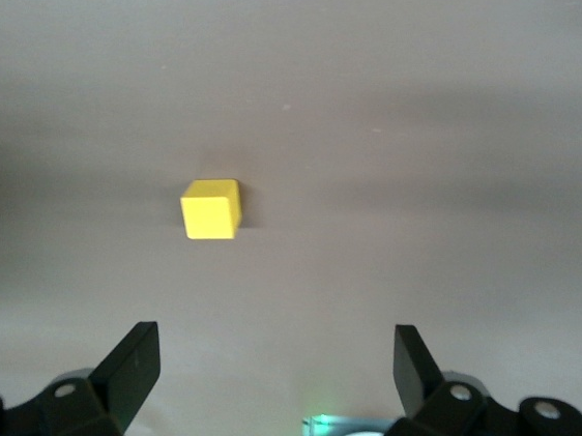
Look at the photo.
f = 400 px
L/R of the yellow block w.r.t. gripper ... left
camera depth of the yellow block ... 41.0 cm
